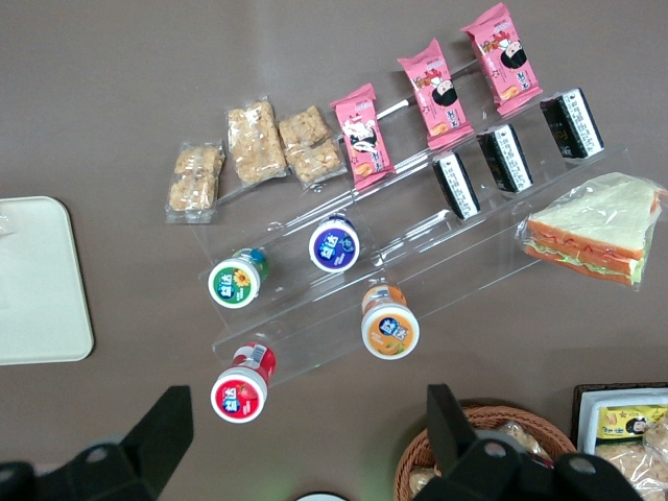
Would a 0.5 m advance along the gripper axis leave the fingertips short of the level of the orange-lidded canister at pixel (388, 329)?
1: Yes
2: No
2
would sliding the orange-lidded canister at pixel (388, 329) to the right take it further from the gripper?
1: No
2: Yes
2
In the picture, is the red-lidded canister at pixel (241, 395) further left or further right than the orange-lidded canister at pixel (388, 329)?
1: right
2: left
2
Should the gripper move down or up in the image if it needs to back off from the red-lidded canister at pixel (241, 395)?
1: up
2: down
1
